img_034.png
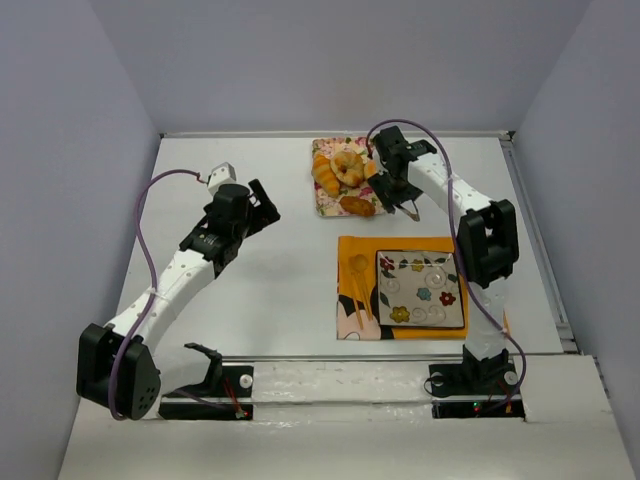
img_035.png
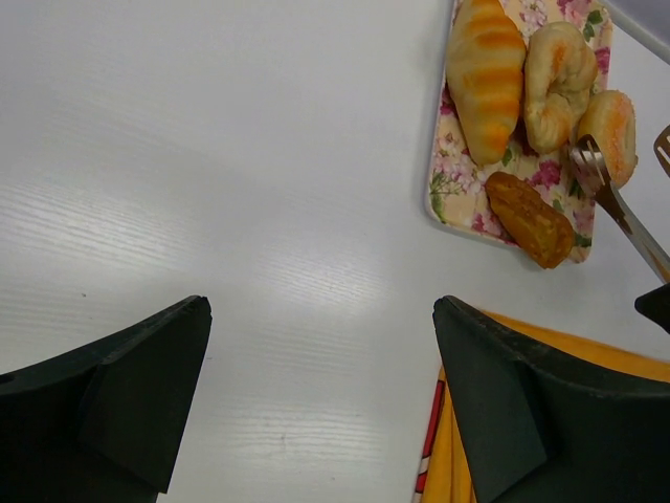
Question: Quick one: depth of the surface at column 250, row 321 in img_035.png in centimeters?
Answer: about 30 cm

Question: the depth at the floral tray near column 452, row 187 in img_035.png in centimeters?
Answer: about 37 cm

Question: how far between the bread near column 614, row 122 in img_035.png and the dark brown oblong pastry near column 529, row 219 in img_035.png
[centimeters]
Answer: about 12 cm

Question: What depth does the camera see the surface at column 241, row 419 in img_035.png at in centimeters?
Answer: about 29 cm

